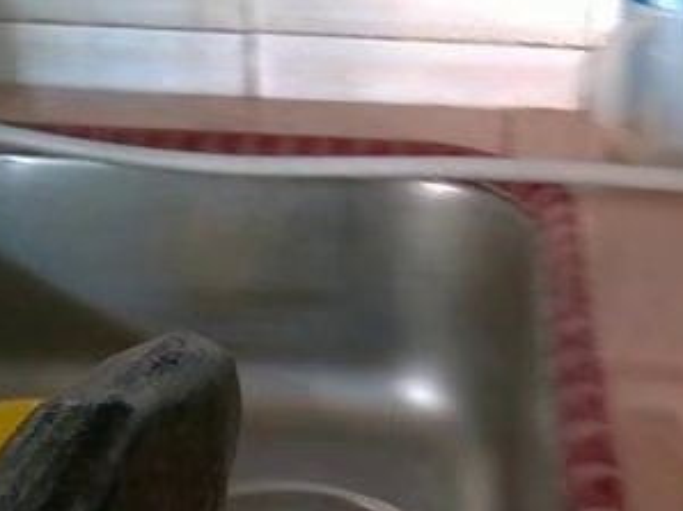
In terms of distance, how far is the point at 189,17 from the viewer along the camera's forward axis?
52.7 centimetres

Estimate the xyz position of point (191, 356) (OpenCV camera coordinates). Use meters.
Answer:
(-0.015, 0.010, 0.097)

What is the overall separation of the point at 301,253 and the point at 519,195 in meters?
0.119

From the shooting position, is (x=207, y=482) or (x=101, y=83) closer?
(x=207, y=482)

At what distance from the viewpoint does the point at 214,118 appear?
1.652 ft

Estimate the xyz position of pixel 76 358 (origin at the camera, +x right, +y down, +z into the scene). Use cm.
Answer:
(-14.3, 5.7, 52.0)

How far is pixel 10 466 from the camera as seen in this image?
7.3cm

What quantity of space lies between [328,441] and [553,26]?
254 mm

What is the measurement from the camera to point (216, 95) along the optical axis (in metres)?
0.539

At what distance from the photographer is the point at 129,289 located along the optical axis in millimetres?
501

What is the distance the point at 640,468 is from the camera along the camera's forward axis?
24.4 centimetres

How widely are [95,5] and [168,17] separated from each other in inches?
1.59

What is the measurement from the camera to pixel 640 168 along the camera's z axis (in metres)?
0.406

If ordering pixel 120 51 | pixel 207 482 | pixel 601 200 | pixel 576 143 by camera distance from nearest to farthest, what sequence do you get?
pixel 207 482, pixel 601 200, pixel 576 143, pixel 120 51

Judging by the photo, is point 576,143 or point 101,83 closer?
point 576,143

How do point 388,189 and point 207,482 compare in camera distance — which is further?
point 388,189

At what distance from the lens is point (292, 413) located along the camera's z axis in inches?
19.57

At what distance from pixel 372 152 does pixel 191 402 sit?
0.375 meters

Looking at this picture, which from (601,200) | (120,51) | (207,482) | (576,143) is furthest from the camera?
(120,51)

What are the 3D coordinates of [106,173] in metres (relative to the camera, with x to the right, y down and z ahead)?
(-0.115, -0.040, 0.474)

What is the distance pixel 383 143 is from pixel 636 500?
27.3 centimetres

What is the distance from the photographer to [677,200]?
40.1 cm

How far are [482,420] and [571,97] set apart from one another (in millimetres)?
194
